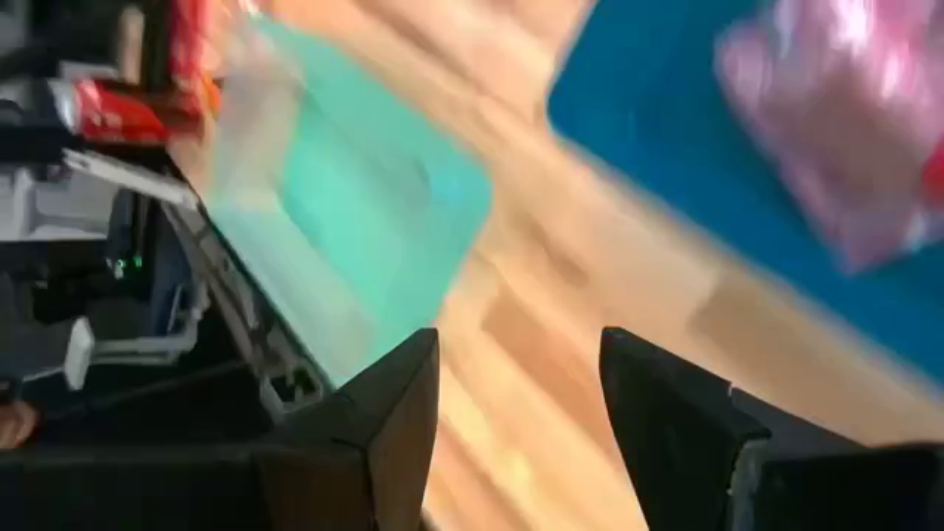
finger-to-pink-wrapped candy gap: 177 mm
